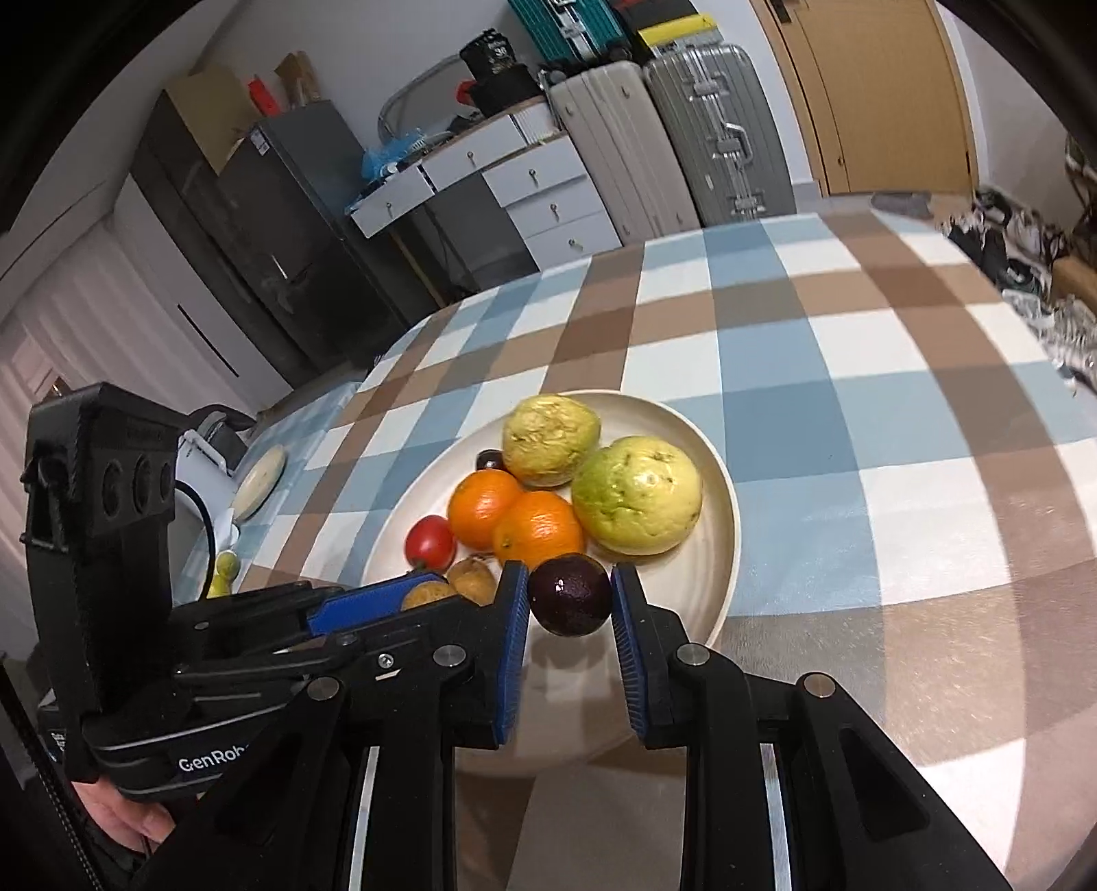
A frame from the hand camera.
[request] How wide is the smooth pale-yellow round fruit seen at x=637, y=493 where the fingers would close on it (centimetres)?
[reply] 5
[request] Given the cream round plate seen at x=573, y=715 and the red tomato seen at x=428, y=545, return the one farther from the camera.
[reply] red tomato
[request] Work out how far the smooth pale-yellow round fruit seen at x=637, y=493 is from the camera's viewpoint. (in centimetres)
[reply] 15
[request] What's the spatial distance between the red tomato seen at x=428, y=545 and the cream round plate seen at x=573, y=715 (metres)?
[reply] 0.11
